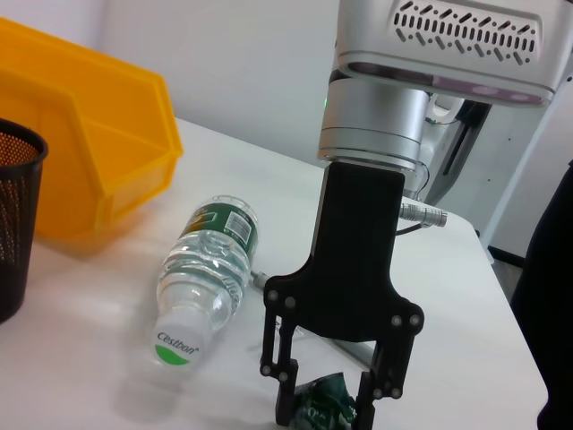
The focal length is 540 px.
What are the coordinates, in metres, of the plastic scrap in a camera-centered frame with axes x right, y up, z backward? 0.027, -0.107, -0.311
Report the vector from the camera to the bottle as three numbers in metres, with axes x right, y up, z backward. -0.048, -0.036, -0.348
